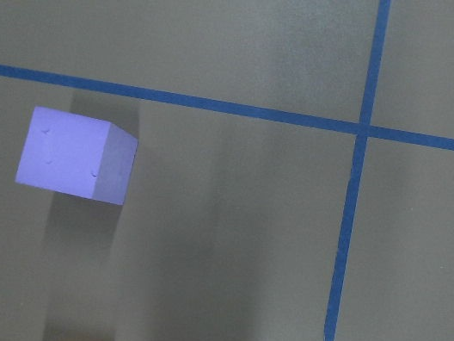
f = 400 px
Edge to edge, the purple block spans 59 millimeters.
